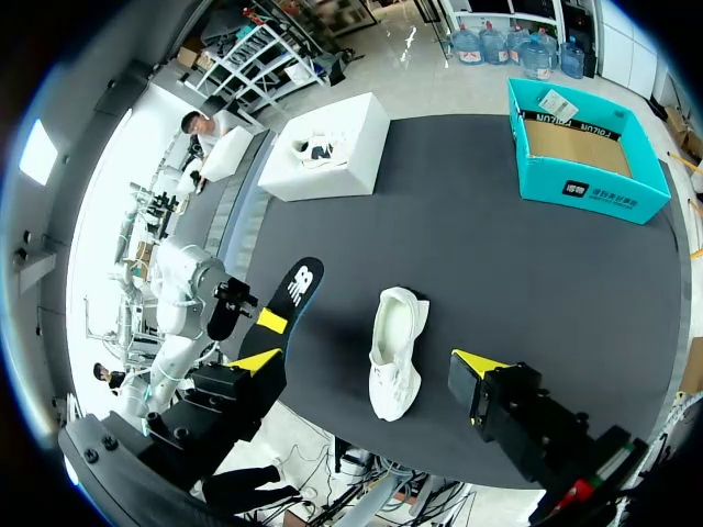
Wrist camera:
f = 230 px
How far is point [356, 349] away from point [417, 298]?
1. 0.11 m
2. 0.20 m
2
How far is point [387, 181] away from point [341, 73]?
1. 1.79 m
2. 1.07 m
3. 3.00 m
3
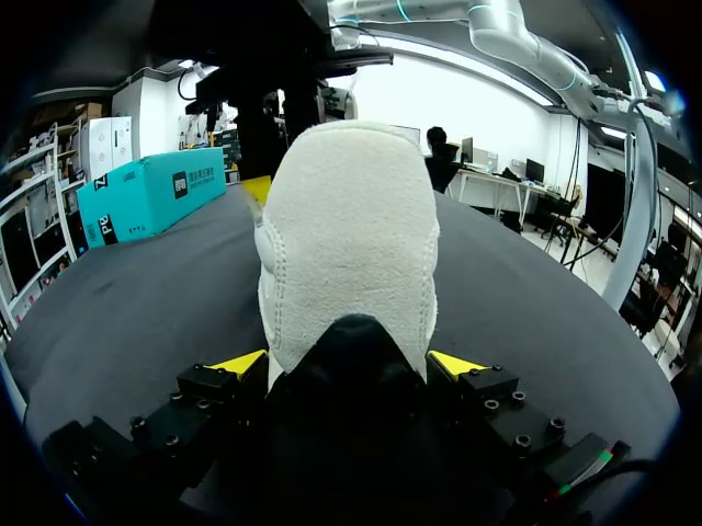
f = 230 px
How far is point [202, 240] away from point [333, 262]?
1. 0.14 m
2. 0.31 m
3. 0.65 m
2
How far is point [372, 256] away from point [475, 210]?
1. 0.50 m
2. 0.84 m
1
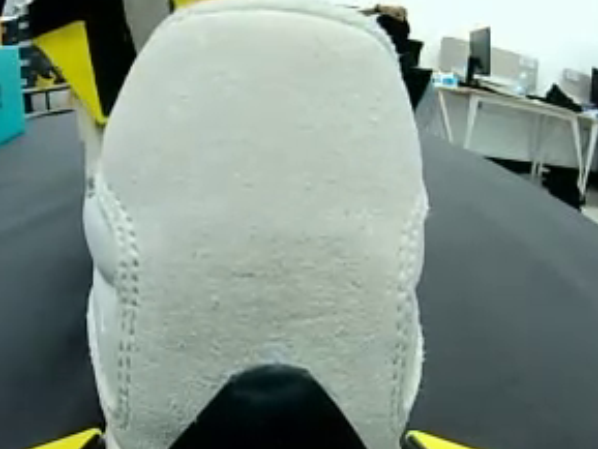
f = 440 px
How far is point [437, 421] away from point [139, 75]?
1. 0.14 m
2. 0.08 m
1
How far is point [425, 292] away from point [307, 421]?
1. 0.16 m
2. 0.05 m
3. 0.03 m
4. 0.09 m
1
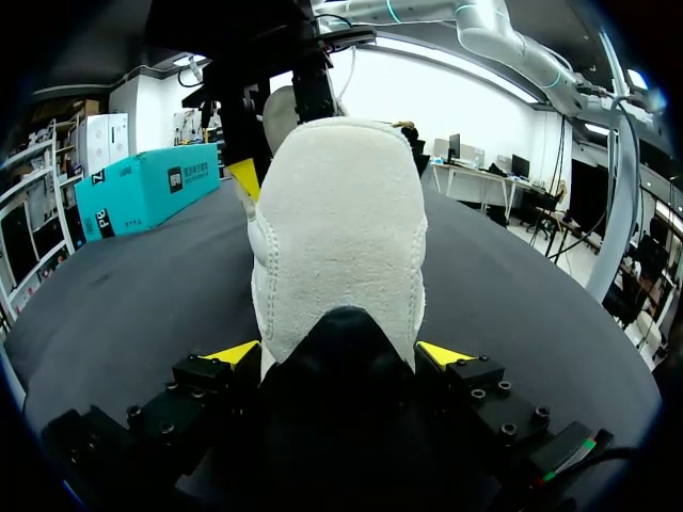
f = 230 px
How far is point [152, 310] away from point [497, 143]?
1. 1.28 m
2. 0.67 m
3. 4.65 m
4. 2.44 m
3
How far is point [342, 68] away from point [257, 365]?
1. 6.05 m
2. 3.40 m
2
